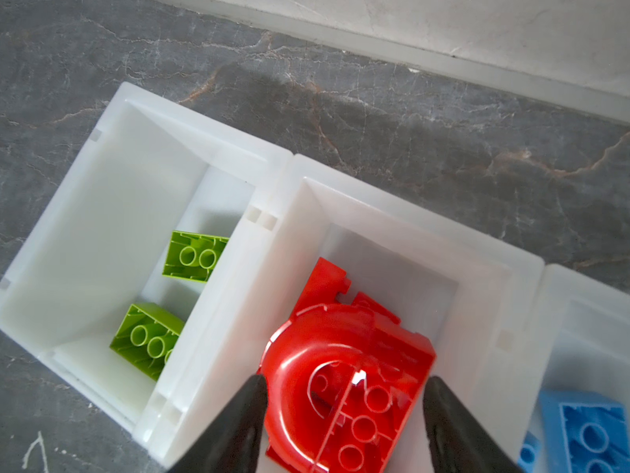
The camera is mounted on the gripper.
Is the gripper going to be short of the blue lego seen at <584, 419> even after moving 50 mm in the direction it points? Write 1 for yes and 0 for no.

0

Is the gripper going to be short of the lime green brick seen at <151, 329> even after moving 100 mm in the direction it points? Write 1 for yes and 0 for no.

0

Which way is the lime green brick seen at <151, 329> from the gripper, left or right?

left

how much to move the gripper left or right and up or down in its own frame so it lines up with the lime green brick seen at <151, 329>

left 134 mm, then down 49 mm

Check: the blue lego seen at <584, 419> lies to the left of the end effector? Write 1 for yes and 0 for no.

0

